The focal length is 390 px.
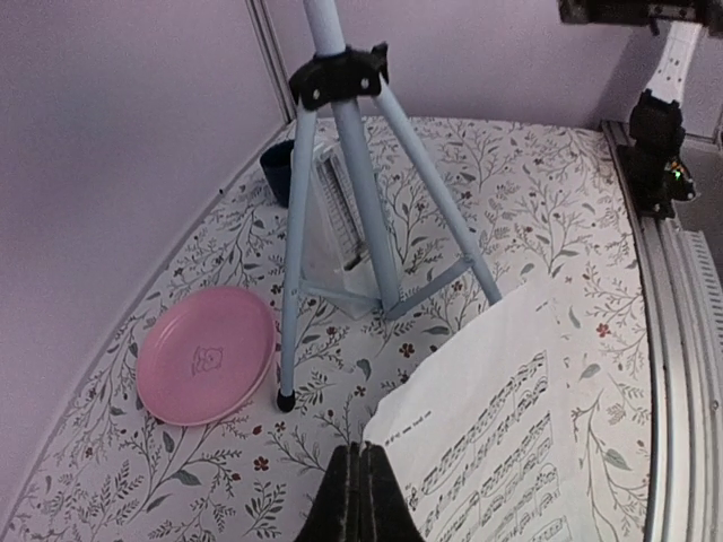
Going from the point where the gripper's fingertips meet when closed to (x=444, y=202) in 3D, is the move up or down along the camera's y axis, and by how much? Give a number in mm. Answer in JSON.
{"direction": "up", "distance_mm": 97}

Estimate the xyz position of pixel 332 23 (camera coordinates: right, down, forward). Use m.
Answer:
(-0.015, -0.147, 0.202)

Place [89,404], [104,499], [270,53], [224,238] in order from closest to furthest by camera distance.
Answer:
[104,499], [89,404], [224,238], [270,53]

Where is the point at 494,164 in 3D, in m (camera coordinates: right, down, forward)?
(0.232, -0.173, 0.615)

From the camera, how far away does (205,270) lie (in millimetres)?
570

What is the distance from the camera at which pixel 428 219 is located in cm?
54.9

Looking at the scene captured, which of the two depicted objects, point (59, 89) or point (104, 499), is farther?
point (59, 89)

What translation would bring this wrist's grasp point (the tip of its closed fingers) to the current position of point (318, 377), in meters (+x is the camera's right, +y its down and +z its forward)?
(-0.044, 0.071, 0.315)

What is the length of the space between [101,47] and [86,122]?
0.121 meters

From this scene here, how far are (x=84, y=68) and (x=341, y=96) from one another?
0.469 metres

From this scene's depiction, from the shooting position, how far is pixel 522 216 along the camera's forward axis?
517 millimetres

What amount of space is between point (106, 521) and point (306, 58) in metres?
0.936

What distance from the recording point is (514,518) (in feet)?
0.617

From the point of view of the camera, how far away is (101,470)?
1.177 feet

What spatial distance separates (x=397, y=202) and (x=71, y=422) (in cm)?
59.4

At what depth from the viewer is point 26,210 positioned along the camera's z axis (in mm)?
376

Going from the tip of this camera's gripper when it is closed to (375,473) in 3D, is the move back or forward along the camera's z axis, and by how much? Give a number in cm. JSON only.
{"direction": "back", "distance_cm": 1.7}

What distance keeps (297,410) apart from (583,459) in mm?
293

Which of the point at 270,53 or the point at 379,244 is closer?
the point at 379,244

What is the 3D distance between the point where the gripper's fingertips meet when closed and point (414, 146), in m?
0.204

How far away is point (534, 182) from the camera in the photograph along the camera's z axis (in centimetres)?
56.3

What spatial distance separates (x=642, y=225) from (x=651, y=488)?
369 millimetres

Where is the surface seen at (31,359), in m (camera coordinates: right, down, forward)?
(-0.456, 0.131, 0.391)

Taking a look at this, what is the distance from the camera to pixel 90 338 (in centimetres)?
48.9

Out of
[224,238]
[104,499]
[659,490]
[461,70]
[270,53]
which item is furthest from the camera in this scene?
[270,53]

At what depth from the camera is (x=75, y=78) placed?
0.404m
